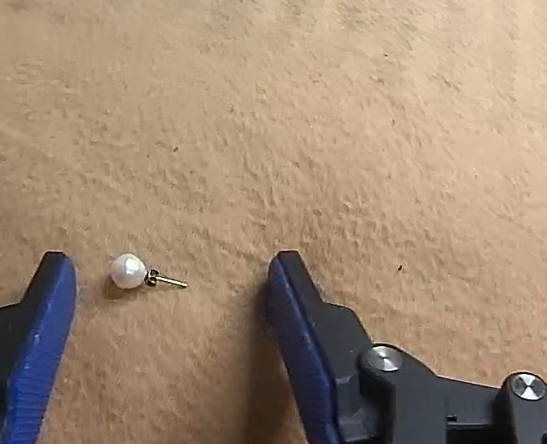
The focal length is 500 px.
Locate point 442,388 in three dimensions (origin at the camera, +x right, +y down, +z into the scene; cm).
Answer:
(2.8, 2.8, 7.7)

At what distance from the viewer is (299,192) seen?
138mm

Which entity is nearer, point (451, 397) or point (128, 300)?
point (451, 397)

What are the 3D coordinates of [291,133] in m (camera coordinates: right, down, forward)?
(0.005, -0.026, 0.146)

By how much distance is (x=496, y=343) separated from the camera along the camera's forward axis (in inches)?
4.78

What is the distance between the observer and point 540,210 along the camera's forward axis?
13.9cm

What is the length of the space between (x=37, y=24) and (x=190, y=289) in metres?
0.119

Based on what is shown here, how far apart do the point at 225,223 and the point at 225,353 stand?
3.5cm

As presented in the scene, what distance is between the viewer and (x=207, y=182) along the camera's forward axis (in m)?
0.137

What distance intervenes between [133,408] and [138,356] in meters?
0.013

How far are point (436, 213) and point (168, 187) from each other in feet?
0.248

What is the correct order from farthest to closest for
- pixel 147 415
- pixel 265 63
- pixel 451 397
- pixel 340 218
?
pixel 265 63 → pixel 340 218 → pixel 147 415 → pixel 451 397

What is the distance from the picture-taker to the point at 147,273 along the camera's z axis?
0.404 feet

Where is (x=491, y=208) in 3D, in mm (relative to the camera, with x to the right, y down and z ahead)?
(65, -2, 139)

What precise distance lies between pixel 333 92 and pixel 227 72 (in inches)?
1.37

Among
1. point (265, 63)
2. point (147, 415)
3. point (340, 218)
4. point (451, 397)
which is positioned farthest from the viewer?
point (265, 63)

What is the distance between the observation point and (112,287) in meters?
0.122

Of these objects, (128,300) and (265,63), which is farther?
(265,63)

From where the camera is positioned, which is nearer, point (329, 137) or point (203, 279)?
point (203, 279)

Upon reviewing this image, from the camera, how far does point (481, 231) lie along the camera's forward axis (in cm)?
13.5

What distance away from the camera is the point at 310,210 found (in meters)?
0.135

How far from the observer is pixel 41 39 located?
160 mm

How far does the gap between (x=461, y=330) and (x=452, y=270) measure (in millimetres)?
16
